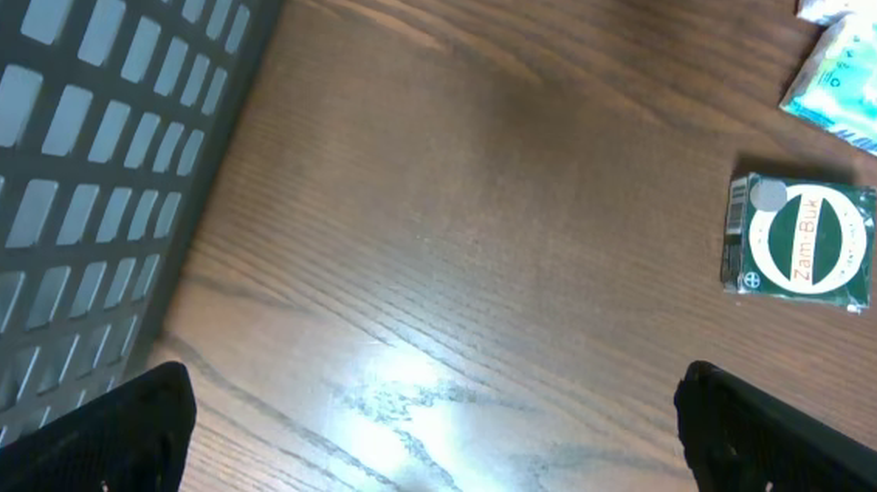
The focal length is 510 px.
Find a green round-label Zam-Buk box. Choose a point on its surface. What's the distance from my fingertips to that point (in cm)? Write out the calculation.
Where the fingertips would meet: pixel (424, 392), depth ≈ 9.5 cm
Green round-label Zam-Buk box: pixel (800, 222), depth ≈ 25.6 cm
Forward = object depth - fingertip depth = 25.6 - 9.5 = 16.1 cm
Right of the fingertips ≈ 19.2 cm
Down from the fingertips ≈ -3.0 cm
Total distance = sqrt(forward^2 + right^2 + down^2) = sqrt(16.1^2 + 19.2^2 + (-3.0)^2) = 25.2 cm
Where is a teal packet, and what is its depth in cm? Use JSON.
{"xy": [854, 92], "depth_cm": 25.3}
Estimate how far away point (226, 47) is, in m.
0.268
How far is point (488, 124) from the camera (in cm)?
30.4
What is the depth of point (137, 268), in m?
0.260
